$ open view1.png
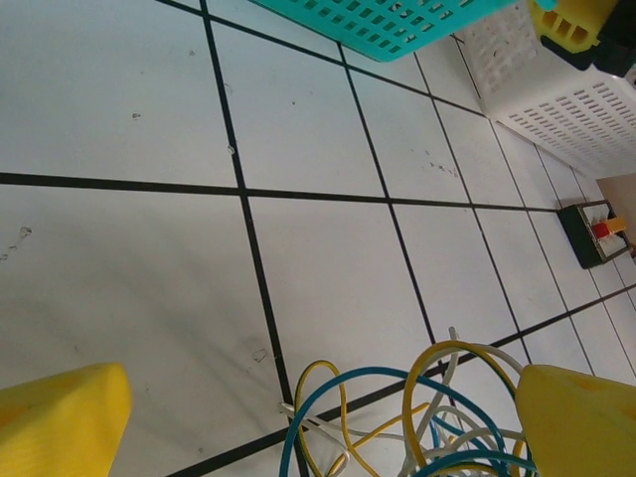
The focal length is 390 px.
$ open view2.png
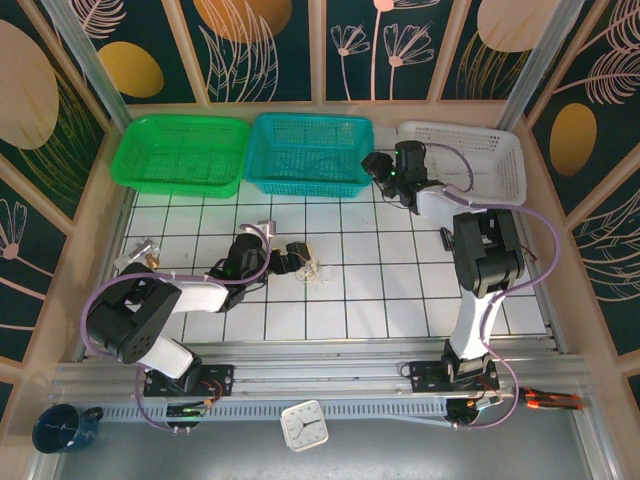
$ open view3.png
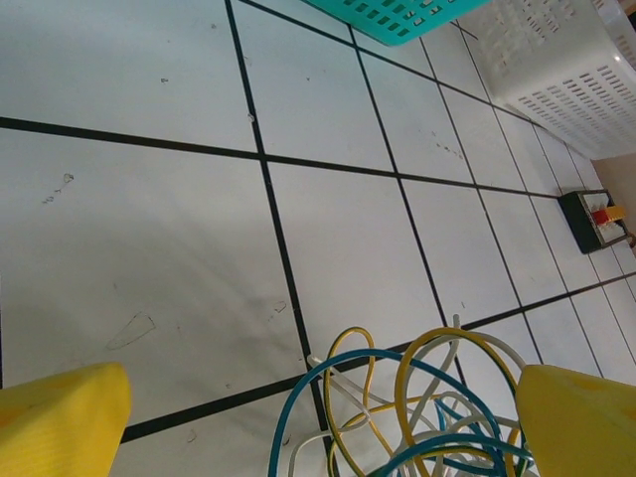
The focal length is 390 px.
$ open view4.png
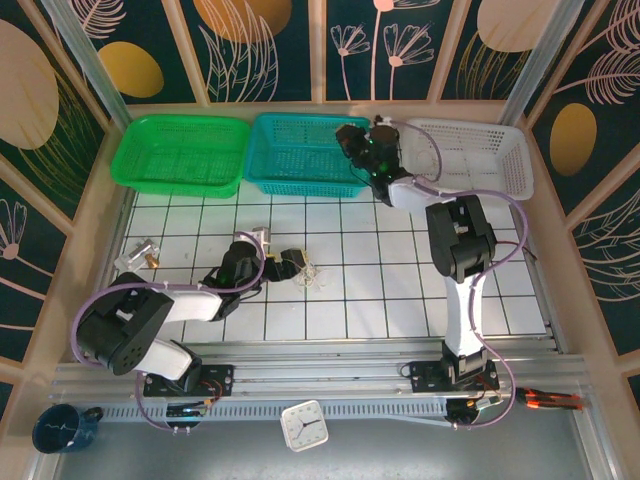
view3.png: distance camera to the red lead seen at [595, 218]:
42.5 cm
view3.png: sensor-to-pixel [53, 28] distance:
14.3 cm
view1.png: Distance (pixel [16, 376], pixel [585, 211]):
49.7 cm
